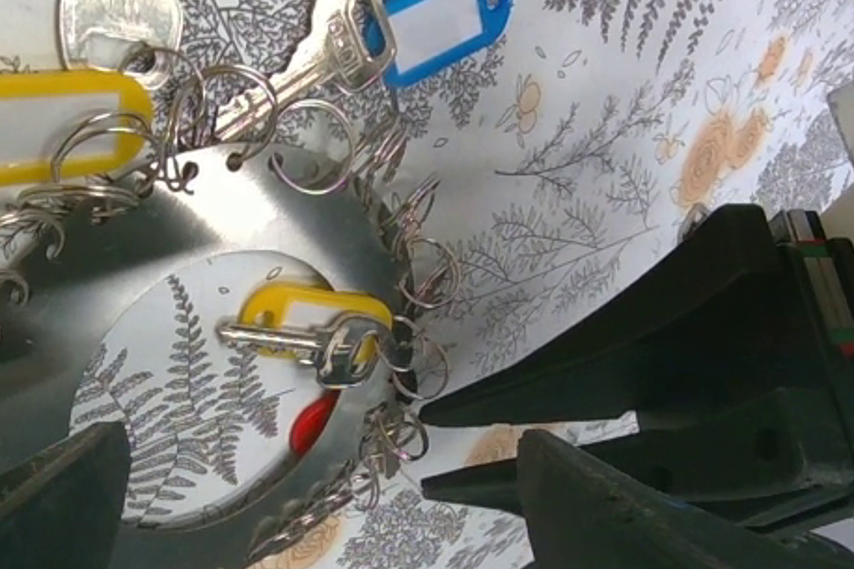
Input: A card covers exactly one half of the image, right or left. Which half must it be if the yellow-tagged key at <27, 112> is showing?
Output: right
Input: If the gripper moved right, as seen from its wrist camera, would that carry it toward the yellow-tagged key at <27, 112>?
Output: no
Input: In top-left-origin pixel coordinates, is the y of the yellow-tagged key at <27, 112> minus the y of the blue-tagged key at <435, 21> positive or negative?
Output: positive
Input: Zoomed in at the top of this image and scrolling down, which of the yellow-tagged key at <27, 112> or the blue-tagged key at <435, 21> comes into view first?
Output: the blue-tagged key
